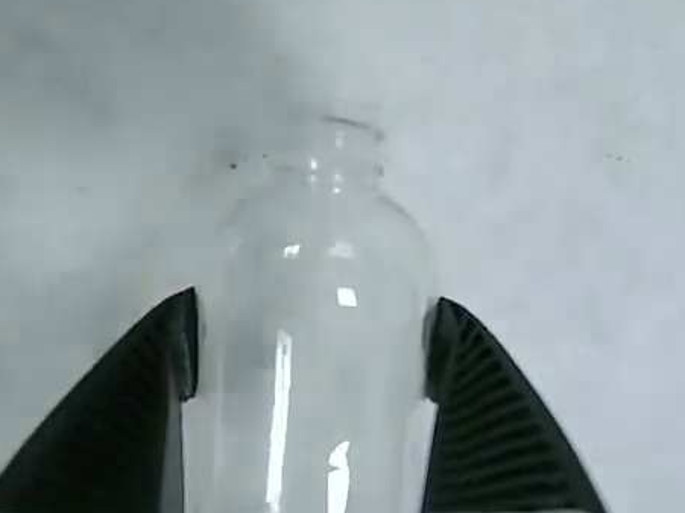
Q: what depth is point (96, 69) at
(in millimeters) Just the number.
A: 152
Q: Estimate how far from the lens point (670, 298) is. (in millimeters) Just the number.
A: 176
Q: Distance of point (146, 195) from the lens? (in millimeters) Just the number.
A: 164
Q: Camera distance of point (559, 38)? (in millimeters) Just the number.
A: 151
